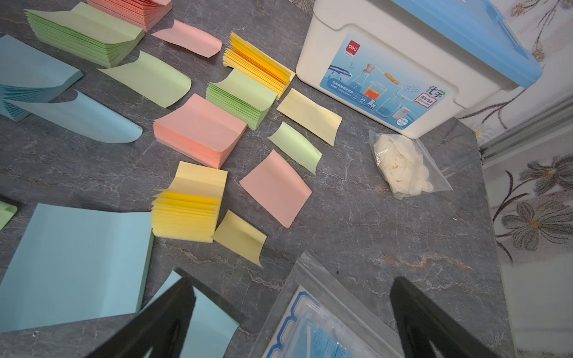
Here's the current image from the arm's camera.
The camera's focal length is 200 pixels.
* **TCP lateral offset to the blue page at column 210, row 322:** 7.5 centimeters to the left
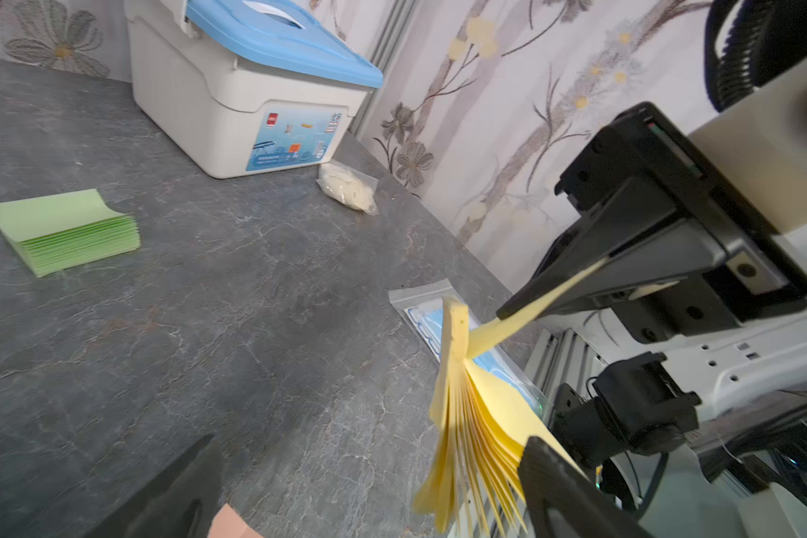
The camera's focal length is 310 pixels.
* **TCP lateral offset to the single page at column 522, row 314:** 7.4 centimeters to the right
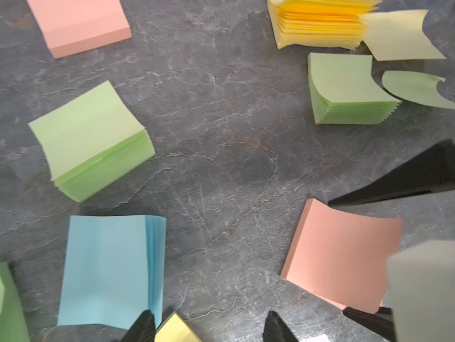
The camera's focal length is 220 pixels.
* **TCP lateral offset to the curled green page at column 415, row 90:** 25.2 centimeters to the right
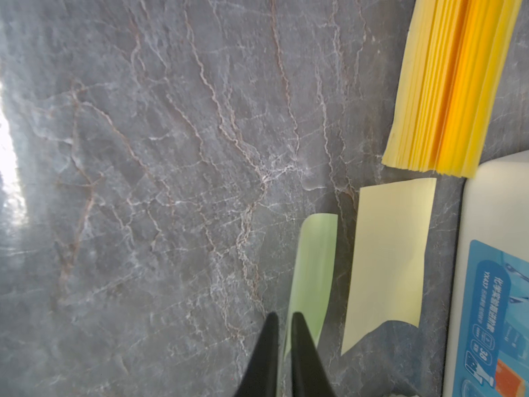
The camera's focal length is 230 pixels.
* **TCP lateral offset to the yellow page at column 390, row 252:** 7.4 centimeters to the right
